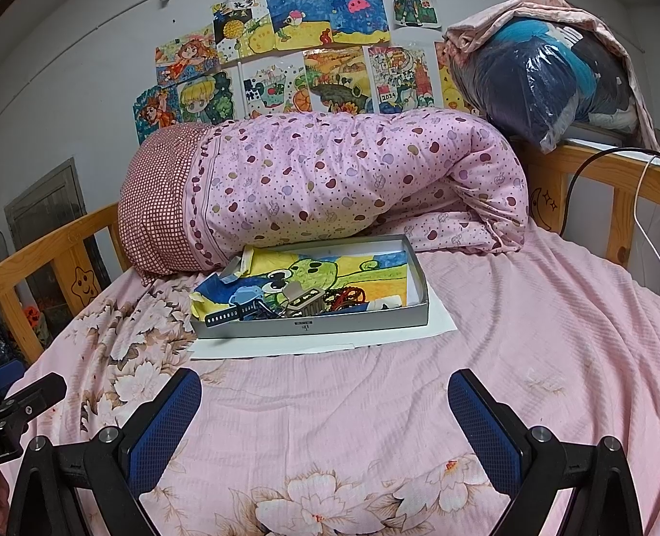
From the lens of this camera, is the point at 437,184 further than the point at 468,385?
Yes

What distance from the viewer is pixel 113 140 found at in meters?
1.078

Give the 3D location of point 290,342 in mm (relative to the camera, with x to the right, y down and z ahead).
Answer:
(-53, 100, 389)

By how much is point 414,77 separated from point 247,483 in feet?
4.688

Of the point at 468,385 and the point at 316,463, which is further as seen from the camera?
the point at 316,463

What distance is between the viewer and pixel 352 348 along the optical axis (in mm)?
359

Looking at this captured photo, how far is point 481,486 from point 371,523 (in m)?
0.089

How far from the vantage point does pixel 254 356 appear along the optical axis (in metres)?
0.372

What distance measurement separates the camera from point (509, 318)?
325 millimetres

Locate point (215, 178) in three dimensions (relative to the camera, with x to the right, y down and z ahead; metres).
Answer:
(-0.241, -0.192, 0.578)

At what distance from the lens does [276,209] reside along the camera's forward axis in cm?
53.0

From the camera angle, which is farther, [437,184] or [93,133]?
[93,133]

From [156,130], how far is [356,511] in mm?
1484

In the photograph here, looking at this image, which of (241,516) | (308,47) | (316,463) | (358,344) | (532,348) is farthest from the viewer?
(308,47)

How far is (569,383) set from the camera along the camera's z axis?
0.692 feet

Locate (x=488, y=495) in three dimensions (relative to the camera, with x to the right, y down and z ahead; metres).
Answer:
(0.123, 0.170, 0.151)

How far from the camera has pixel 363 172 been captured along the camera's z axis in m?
0.495

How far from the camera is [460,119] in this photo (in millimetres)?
461

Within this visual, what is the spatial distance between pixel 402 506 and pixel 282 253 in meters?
0.523

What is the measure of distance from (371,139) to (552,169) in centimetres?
38.6

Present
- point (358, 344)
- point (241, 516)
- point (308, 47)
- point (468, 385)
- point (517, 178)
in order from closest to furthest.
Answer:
point (468, 385) → point (241, 516) → point (358, 344) → point (517, 178) → point (308, 47)

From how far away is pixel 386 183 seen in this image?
19.48 inches

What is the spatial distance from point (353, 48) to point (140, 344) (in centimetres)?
129.7
